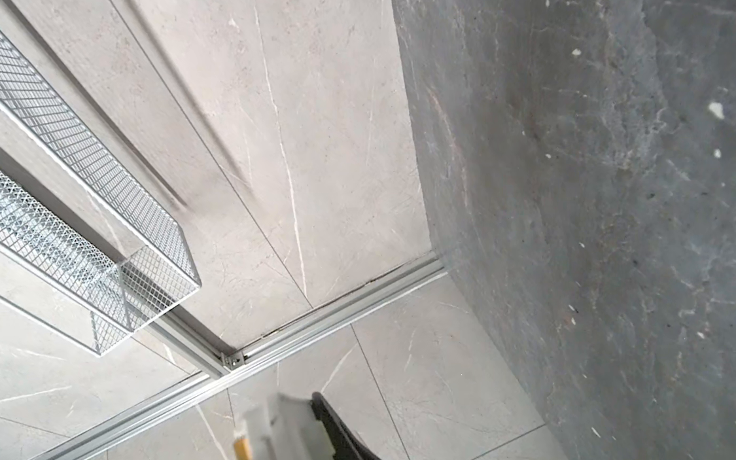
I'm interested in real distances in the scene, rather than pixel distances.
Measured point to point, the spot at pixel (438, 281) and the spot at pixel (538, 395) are 28.4 centimeters apart.
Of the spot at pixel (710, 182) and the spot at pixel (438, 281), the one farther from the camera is the spot at pixel (438, 281).
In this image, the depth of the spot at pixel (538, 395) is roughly 54.1 centimeters.
